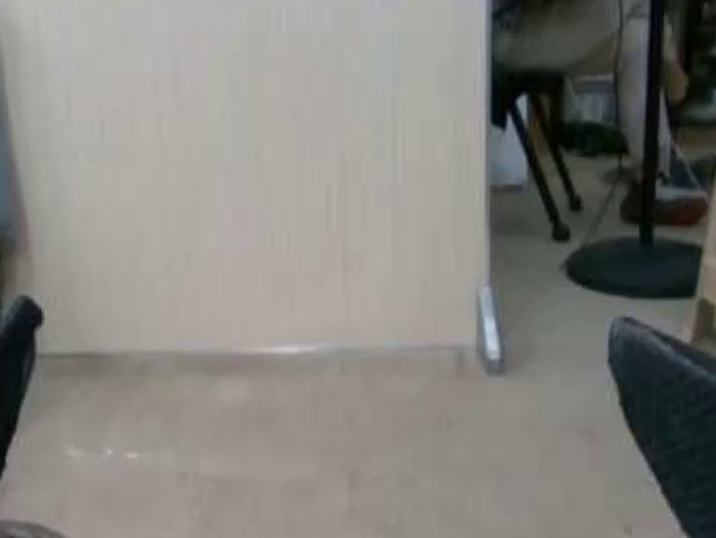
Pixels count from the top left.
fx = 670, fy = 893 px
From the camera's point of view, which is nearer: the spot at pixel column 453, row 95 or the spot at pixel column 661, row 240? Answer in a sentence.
The nearer one is the spot at pixel column 453, row 95.

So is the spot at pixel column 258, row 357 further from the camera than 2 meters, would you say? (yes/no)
no

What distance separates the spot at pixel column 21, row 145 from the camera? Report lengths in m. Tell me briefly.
Looks like 1.49 meters.

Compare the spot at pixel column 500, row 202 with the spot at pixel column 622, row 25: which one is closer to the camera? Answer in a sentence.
The closer one is the spot at pixel column 622, row 25.

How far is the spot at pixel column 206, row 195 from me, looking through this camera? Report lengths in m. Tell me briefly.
1.50 meters, roughly.

